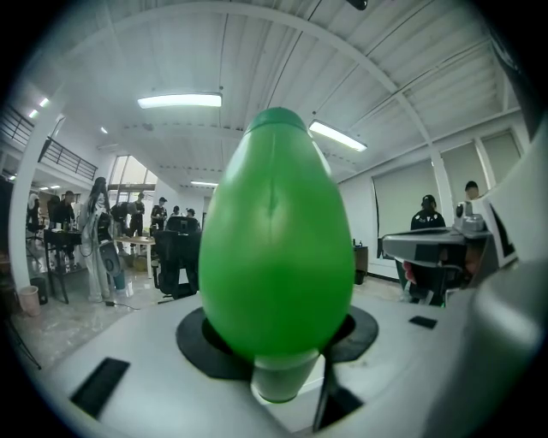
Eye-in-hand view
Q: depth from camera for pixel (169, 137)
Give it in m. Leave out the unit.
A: 1.984
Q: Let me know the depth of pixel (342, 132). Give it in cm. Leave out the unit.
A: 164.2
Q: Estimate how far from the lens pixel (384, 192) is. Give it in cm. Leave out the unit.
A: 269.7
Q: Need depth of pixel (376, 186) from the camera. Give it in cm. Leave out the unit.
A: 288.1
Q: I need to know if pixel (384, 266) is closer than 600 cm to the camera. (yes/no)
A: Yes.
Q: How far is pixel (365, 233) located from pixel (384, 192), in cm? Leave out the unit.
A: 120.6
